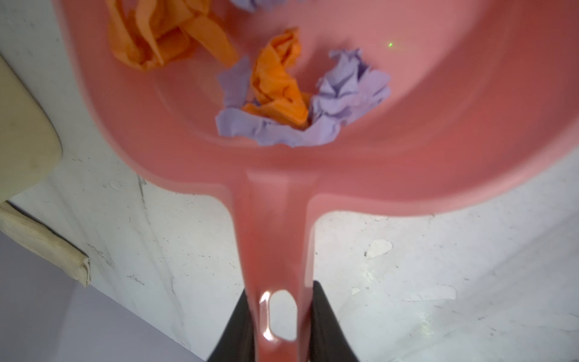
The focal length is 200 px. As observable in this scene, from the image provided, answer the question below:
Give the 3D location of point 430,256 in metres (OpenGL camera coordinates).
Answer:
(0.080, -0.039, -0.110)

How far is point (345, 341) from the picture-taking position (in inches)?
2.47

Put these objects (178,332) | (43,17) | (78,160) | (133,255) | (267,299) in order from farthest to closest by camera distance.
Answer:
(178,332) > (133,255) > (78,160) > (43,17) > (267,299)

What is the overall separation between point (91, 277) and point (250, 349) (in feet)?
1.44

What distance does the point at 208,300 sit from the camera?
240 millimetres

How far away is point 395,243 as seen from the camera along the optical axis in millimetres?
113

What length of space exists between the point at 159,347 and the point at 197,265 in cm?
37.8

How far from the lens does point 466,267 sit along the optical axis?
0.11 meters

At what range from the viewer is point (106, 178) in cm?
17.0

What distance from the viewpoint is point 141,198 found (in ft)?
0.56

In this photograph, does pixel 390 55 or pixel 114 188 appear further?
pixel 114 188

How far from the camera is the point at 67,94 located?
0.434ft

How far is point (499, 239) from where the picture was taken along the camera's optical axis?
94 millimetres

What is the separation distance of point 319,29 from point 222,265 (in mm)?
181

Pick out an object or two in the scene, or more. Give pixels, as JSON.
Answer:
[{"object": "pink dustpan", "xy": [439, 141]}]

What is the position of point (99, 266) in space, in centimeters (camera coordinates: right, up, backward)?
(-27.5, -12.2, -30.2)

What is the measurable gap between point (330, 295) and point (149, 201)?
6.39 inches

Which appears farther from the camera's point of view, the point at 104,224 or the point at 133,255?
the point at 133,255
